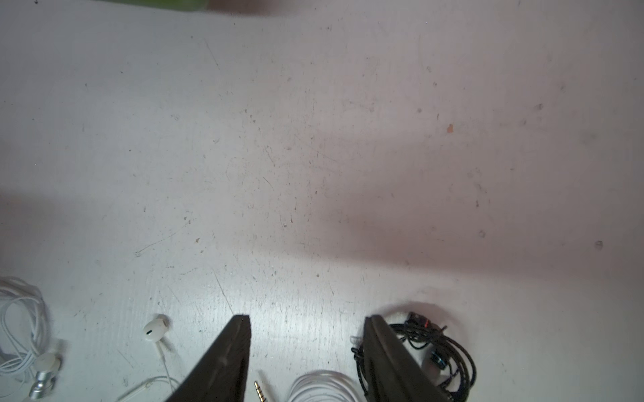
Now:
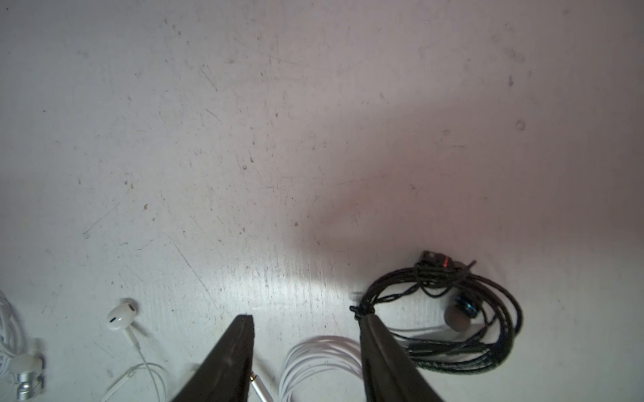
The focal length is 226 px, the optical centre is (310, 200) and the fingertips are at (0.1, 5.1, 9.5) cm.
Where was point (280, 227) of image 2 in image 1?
[305, 275]
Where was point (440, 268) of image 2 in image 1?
[422, 327]
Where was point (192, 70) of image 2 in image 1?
[258, 148]
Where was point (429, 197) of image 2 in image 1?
[418, 272]
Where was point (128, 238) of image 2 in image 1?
[175, 262]
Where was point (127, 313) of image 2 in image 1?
[161, 327]
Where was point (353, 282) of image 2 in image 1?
[355, 328]
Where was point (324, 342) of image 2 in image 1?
[325, 376]
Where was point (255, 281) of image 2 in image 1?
[277, 316]
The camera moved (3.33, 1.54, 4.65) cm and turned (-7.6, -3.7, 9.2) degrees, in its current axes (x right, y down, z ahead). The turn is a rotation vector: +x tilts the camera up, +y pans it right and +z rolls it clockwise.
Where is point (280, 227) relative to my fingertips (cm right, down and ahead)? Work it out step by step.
Same point in image 1: (305, 275)
Lens distortion: small
With the camera's turn undone = (305, 275) rotated by (7.6, 3.7, -9.2) degrees = (329, 242)
Parallax in x = 329 − 280 = 49 px
Pixels from centre = 329 − 310 = 19 px
Depth = (focal length × move right − pixels from centre × move ahead) / parallax = (226 × 3.33 − 19 × 4.65) / 49 = (752.58 − 88.35) / 49 = 664.23 / 49 = 13.6 cm
Right of the camera = (x − centre x) × depth / focal length = (280 − 310) × 13.6 / 226 = -1.8 cm
Down from the camera = (y − centre y) × depth / focal length = (227 − 200) × 13.6 / 226 = 1.6 cm
Offset = (right, down, depth) − fingertips = (-1.8, 1.6, 13.6) − (0.1, 5.1, 9.5) = (-1.9, -3.5, 4.1) cm
Between the fingers? no
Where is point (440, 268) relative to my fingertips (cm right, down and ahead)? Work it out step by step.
Same point in image 1: (422, 327)
Lens distortion: small, but non-square pixels can throw off triangulation
Estimated depth ≈ 11.6 cm
Right of the camera ≈ 6.7 cm
Down from the camera ≈ 3.3 cm
Offset = (right, down, depth) − fingertips = (6.7, 3.3, 11.6) − (0.1, 5.1, 9.5) = (6.6, -1.8, 2.1) cm
Between the fingers? no
